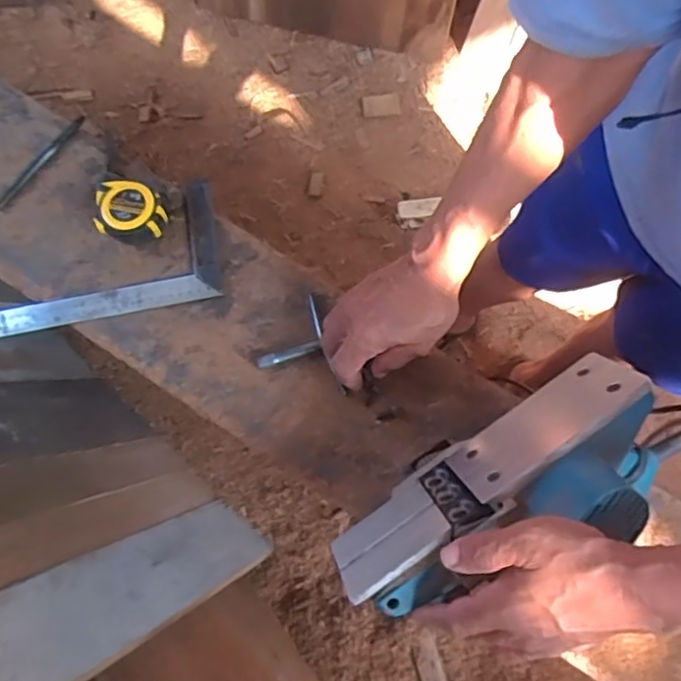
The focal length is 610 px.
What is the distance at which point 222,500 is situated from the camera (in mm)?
1040

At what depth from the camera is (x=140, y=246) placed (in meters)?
0.642

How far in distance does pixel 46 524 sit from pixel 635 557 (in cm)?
65.9

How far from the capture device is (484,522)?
17.65 inches

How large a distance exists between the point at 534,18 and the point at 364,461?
388 mm

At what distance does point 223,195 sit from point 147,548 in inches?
31.24

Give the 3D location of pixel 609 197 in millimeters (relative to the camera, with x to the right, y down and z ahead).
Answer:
(264, -141, 601)

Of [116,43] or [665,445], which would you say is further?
[116,43]

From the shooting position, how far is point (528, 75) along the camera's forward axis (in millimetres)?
424

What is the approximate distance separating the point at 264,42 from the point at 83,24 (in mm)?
423

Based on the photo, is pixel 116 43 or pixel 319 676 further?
pixel 116 43

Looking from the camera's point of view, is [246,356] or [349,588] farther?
[246,356]

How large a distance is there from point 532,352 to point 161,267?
2.758ft

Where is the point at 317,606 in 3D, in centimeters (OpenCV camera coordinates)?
(-3.5, 41.5, 96.7)

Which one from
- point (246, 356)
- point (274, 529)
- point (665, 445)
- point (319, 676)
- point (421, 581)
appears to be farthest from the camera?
point (274, 529)

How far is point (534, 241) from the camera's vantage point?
2.411 ft

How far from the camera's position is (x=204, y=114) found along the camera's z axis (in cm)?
138.7

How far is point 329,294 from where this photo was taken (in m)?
0.621

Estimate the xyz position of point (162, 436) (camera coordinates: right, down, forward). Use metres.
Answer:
(-0.314, 0.170, 1.087)

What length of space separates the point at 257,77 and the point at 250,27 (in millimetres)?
150

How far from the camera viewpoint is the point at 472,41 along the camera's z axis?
4.379 feet

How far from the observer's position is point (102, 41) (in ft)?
4.673

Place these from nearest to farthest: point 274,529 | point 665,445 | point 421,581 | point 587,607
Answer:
point 587,607, point 421,581, point 665,445, point 274,529
